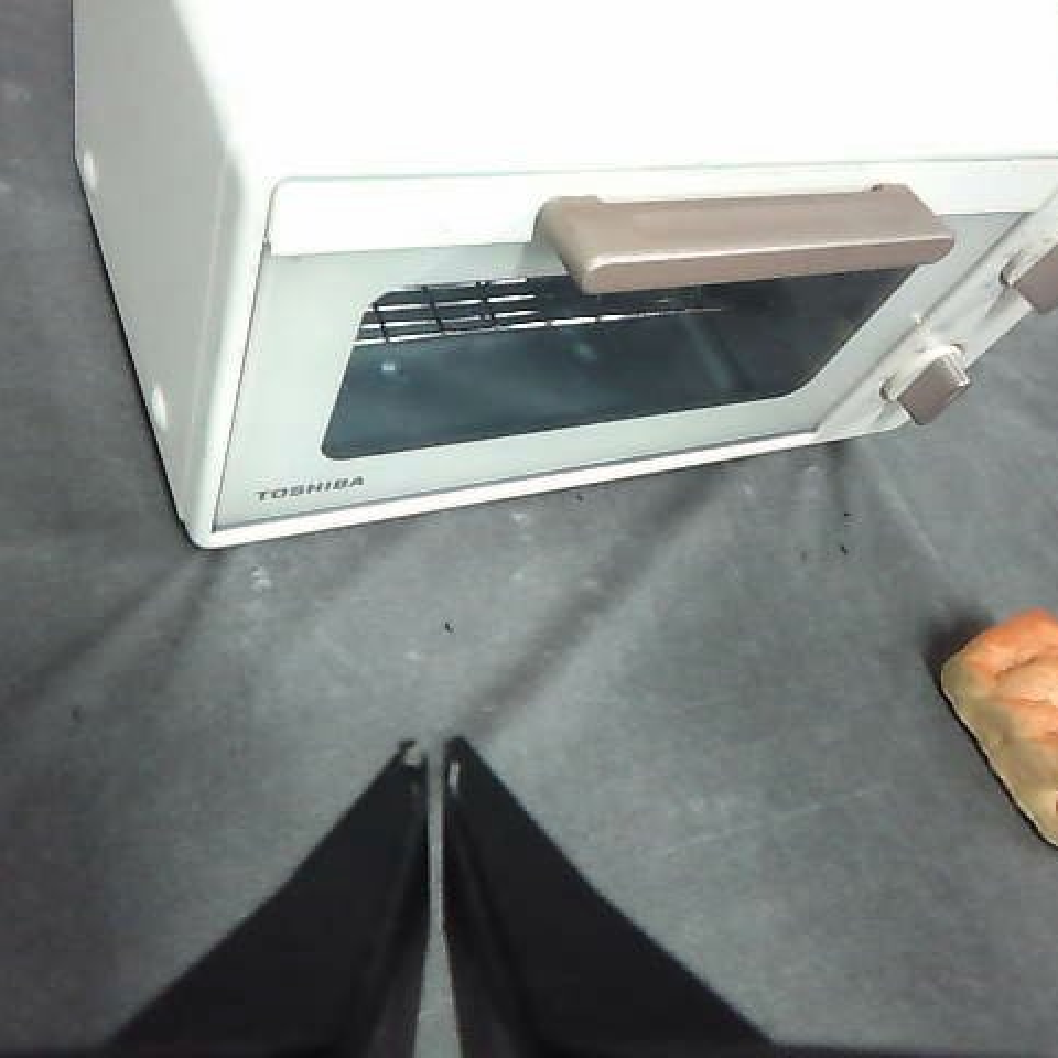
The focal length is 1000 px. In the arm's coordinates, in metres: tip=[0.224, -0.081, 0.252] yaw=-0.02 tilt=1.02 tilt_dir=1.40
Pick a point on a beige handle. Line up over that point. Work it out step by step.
Beige handle: pixel (613, 247)
Where the gripper would land: (263, 1050)
Offset right in the picture ≈ 0.054 m
Offset up in the picture ≈ 0.155 m
Picture right, in the arm's axes = (cos(yaw), sin(yaw)) = (cos(-0.02), sin(-0.02)) = (1.000, -0.020)
Picture up, in the arm's axes = (-sin(yaw), cos(yaw)) = (0.020, 1.000)
Move = offset right × picture right + offset up × picture up = 0.054 × (1.000, -0.020) + 0.155 × (0.020, 1.000) = (0.057, 0.154) m
Target = tip + move = (0.224, -0.081) + (0.057, 0.154) = (0.281, 0.073) m
Length of the move = √(0.057² + 0.154²) = 0.164 m
Lined up before the move (within 0.02 m)? 0.164 ≥ 0.02, so no
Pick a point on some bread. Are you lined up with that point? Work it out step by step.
Bread: pixel (1021, 688)
Where the gripper would land: (263, 1050)
Offset right in the picture ≈ 0.301 m
Offset up in the picture ≈ 0.145 m
Picture right, in the arm's axes = (cos(yaw), sin(yaw)) = (cos(-0.02), sin(-0.02)) = (1.000, -0.020)
Picture up, in the arm's axes = (-sin(yaw), cos(yaw)) = (0.020, 1.000)
Move = offset right × picture right + offset up × picture up = 0.301 × (1.000, -0.020) + 0.145 × (0.020, 1.000) = (0.304, 0.139) m
Target = tip + move = (0.224, -0.081) + (0.304, 0.139) = (0.528, 0.058) m
Length of the move = √(0.304² + 0.139²) = 0.334 m
Lined up (within 0.02 m)? 0.334 ≥ 0.02, so no
